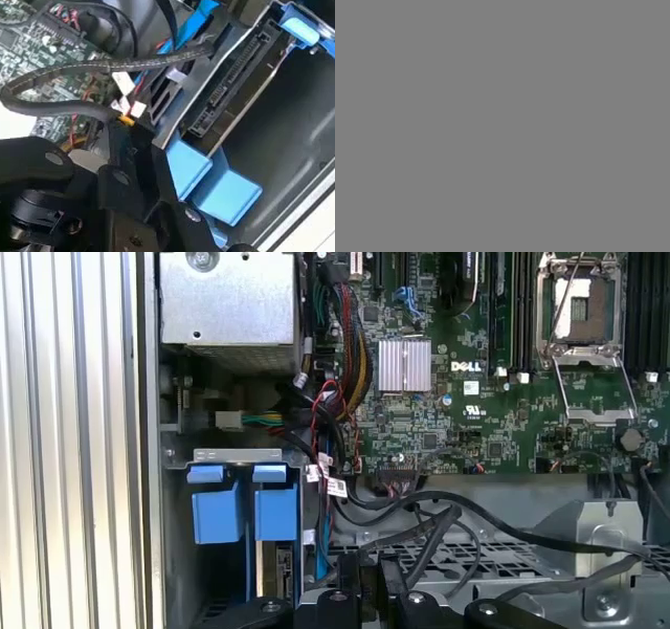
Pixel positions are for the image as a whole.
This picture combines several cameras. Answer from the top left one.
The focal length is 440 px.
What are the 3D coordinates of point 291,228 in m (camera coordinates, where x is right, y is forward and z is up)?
(0.060, 0.219, -0.050)

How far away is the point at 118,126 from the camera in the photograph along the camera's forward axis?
16.0cm

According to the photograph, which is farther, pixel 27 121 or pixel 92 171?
pixel 27 121

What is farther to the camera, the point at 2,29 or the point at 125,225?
the point at 2,29

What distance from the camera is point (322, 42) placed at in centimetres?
21.8

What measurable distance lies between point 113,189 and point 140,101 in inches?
7.06

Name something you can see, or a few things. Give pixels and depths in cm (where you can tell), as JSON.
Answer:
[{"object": "disk", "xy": [241, 74], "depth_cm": 20.5}, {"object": "blue cable", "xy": [202, 19]}, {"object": "black cable", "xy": [59, 109]}]

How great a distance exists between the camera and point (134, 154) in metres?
0.15

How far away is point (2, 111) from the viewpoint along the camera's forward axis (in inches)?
13.19

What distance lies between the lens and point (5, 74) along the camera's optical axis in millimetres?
332

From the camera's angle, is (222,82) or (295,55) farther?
(295,55)

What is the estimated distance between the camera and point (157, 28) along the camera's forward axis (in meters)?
0.34

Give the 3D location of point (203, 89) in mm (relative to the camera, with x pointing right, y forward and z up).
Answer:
(17, 215, 17)

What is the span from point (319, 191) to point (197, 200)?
0.06 m

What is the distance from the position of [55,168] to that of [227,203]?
0.440ft

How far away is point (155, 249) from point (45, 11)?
10.08 inches

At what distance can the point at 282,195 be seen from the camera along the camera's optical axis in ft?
0.76

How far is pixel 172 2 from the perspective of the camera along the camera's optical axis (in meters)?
0.25
